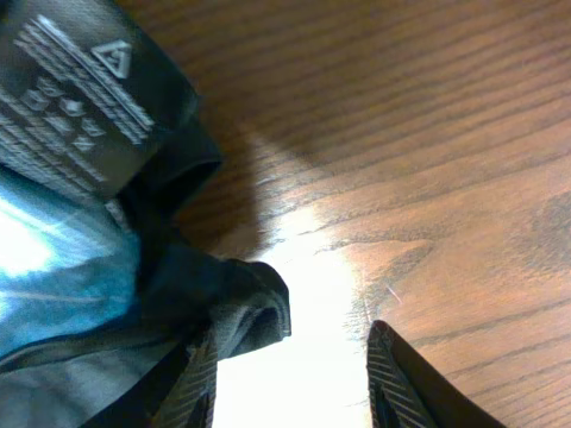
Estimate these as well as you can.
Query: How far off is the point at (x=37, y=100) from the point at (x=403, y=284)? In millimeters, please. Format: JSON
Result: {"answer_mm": 139}
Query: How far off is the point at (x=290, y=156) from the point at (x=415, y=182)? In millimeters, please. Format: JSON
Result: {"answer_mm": 49}
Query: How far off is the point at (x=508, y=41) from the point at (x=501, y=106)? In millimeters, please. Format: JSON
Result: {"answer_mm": 23}
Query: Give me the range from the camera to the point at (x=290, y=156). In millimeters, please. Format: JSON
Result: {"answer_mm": 136}
